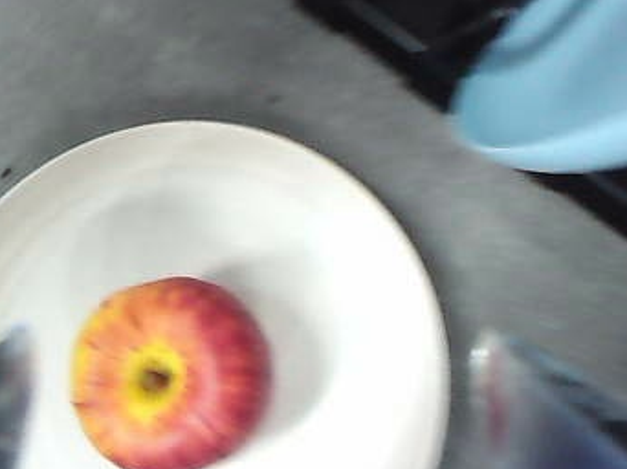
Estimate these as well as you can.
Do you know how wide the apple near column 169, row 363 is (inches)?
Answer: 2.6 in
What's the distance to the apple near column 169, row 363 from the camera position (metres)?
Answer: 0.266 m
